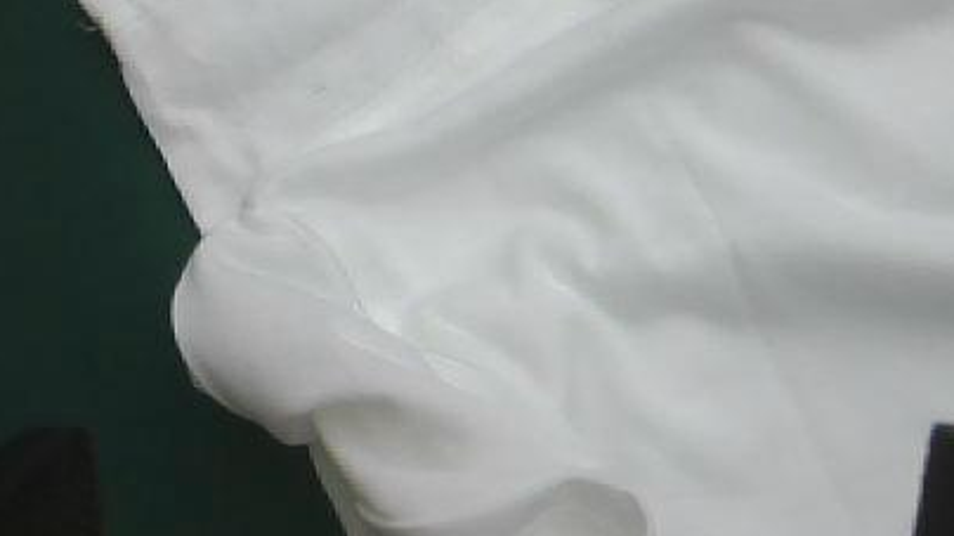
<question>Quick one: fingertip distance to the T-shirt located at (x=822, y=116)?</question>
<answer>23.9 centimeters</answer>
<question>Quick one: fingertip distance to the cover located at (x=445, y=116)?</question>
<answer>22.3 centimeters</answer>
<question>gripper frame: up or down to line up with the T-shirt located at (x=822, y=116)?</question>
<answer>down</answer>
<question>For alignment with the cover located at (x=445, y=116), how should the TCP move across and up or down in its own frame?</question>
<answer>left by 1.7 centimeters; down by 2.5 centimeters</answer>
